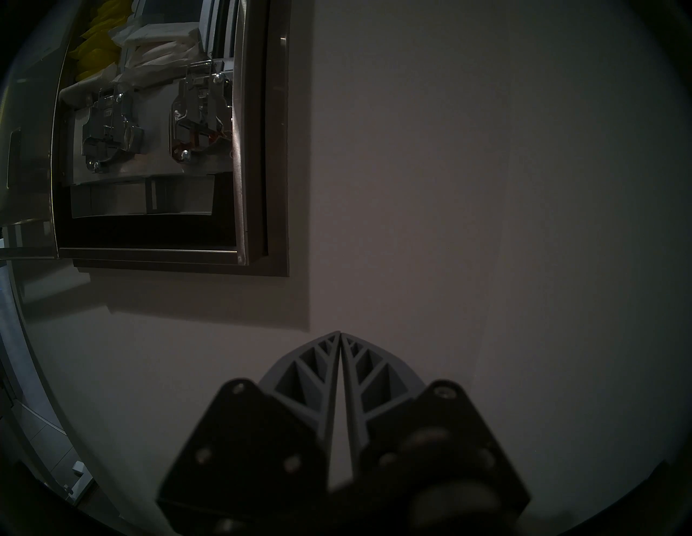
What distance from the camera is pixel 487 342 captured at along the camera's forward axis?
12.59 inches

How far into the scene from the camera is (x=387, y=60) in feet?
0.836

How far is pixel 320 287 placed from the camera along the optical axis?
31.8 centimetres

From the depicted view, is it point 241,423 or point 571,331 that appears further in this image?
point 571,331

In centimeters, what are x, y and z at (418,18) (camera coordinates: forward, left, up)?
(24.1, -8.4, 27.1)

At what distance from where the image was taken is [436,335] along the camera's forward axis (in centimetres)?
32.4

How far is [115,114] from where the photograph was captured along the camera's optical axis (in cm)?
23.3

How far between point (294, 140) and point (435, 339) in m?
0.291

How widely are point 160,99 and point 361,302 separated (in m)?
0.320

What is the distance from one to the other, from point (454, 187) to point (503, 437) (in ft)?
1.242

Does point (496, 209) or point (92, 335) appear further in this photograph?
point (92, 335)

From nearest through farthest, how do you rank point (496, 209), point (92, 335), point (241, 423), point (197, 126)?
point (241, 423) < point (197, 126) < point (496, 209) < point (92, 335)

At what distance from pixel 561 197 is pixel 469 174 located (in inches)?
4.73

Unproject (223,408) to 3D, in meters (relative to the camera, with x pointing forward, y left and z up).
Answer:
(0.068, 0.032, -0.039)

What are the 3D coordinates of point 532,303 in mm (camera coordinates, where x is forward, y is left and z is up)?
(304, -239, -47)

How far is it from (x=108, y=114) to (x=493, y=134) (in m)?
0.425

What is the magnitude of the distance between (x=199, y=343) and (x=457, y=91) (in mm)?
446

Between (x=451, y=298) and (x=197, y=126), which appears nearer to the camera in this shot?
(x=197, y=126)

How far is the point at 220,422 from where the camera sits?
63 mm

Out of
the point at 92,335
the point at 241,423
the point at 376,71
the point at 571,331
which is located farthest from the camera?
the point at 92,335

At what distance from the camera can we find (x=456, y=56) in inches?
9.77

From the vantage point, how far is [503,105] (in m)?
0.257

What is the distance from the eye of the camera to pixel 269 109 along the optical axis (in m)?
0.265
